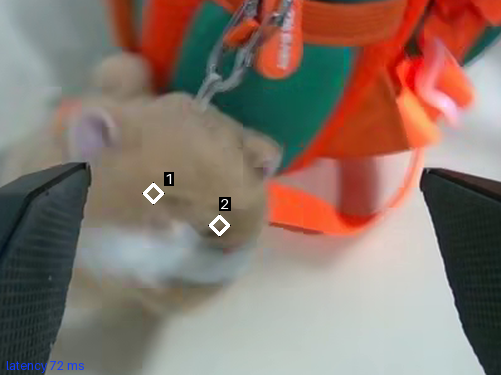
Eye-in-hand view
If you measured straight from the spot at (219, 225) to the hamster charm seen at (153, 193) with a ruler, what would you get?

2.1 cm.

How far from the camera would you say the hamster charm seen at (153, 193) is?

12.9 cm.

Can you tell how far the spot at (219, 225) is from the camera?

13.9 cm.

